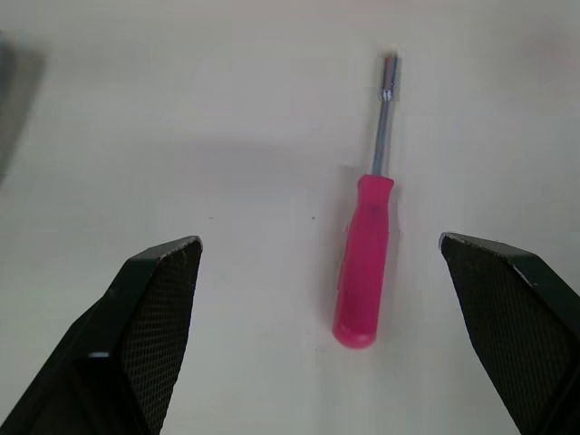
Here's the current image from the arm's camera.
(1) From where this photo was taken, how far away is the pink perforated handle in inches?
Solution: The estimated depth of the pink perforated handle from the camera is 6.8 inches.
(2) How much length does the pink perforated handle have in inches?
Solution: The longest measurement of the pink perforated handle is around 3.5 inches.
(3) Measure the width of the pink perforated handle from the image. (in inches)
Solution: The span of the pink perforated handle from edge to edge is 0.8 inches.
